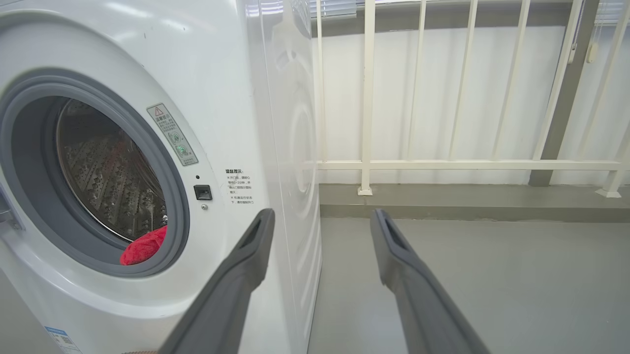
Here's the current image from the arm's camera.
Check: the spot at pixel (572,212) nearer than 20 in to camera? No.
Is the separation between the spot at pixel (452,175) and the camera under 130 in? Yes.
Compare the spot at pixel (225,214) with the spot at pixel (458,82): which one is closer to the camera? The spot at pixel (225,214) sits closer.
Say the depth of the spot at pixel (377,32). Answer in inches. Roughly 43.0 in from the viewpoint.
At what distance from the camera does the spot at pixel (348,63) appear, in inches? I'd estimate 45.1 in.
